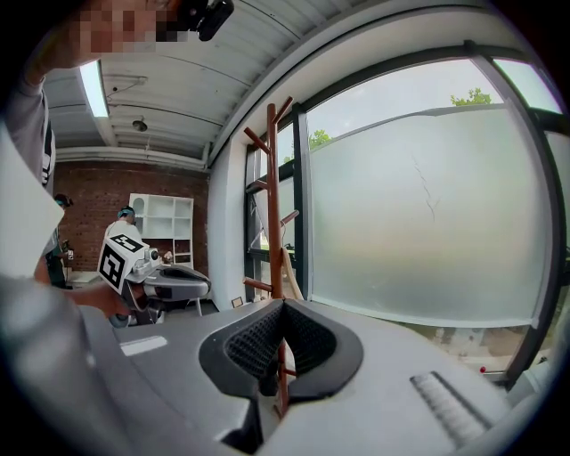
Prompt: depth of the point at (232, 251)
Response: 1.61 m

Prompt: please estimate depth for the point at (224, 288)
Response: 1.61 m

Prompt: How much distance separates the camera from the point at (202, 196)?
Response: 2.34 m

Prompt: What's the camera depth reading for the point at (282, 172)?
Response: 1.24 m

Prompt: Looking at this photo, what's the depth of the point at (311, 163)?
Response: 1.09 m

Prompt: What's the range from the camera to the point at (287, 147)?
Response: 1.35 m

